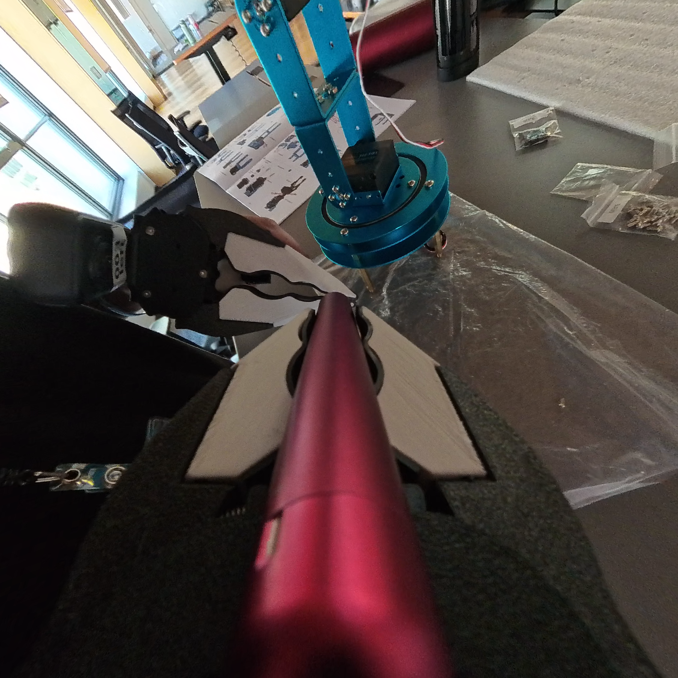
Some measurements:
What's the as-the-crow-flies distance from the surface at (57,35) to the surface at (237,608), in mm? 5430 millimetres
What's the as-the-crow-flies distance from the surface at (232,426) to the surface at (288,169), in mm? 509 millimetres
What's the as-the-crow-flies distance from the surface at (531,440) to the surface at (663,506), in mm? 58 millimetres
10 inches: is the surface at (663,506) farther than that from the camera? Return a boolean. false
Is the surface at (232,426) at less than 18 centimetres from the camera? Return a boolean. true
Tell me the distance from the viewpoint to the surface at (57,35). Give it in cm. The surface at (57,35) sits about 308 centimetres away.
